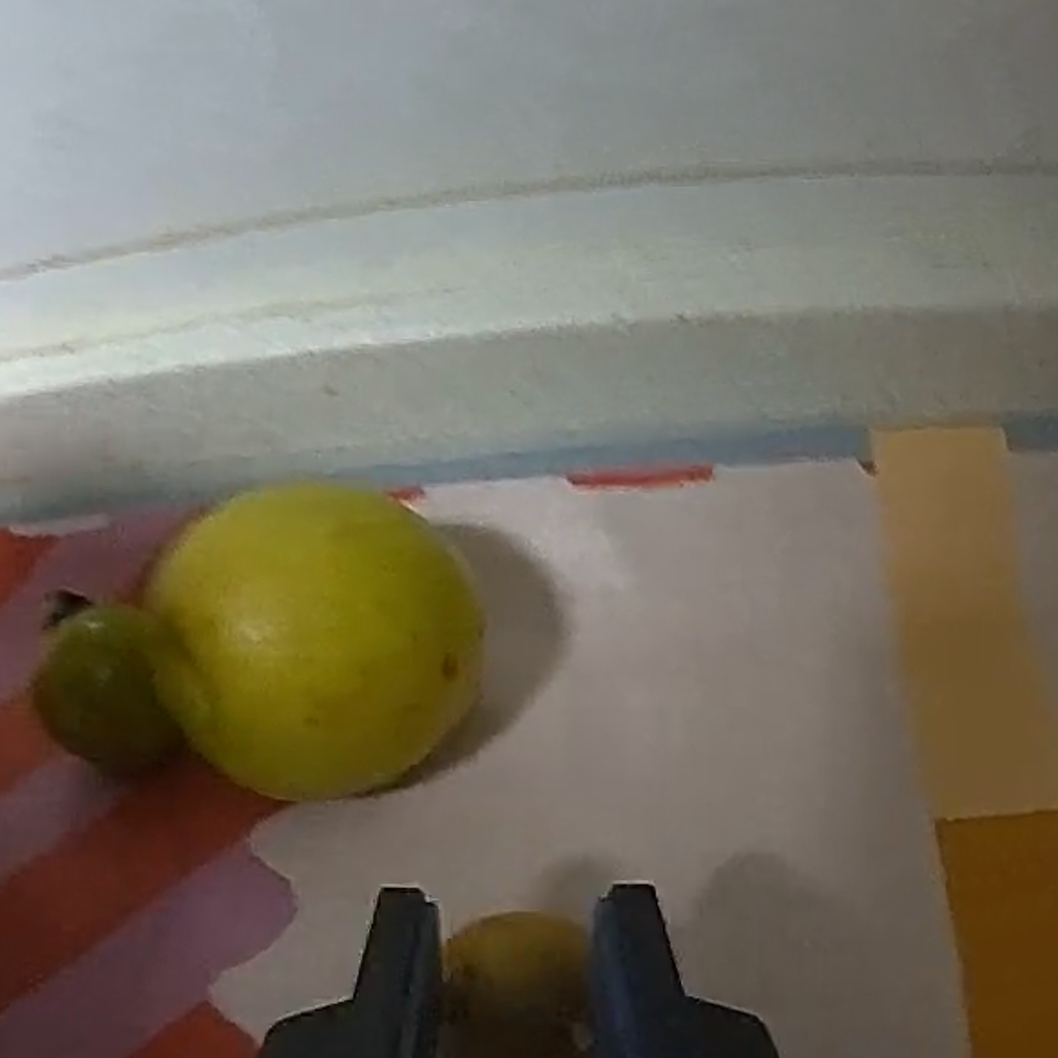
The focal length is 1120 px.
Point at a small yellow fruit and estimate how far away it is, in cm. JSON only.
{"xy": [319, 653], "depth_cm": 14.9}
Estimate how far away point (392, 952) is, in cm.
10.3
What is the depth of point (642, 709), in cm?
17.7
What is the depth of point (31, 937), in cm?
16.5
